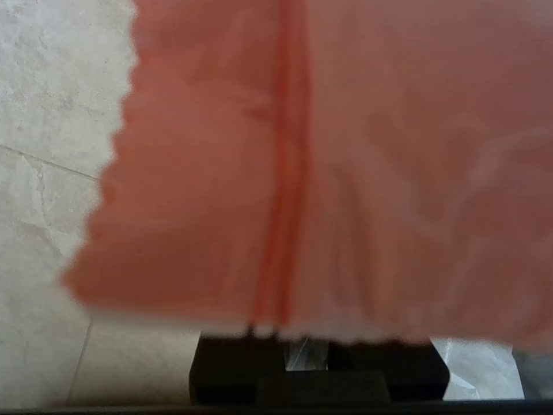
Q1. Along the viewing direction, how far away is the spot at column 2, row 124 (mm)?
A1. About 329 millimeters from the camera.

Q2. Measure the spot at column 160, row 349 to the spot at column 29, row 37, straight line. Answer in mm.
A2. roughly 369 millimeters

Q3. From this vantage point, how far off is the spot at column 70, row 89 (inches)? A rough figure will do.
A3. Around 13 inches.

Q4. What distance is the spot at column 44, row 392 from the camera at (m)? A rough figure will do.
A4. I'd say 0.49 meters.

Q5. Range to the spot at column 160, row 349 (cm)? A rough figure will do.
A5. That's 47 centimeters.

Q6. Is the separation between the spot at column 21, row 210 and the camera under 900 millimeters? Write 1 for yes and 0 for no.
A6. 1

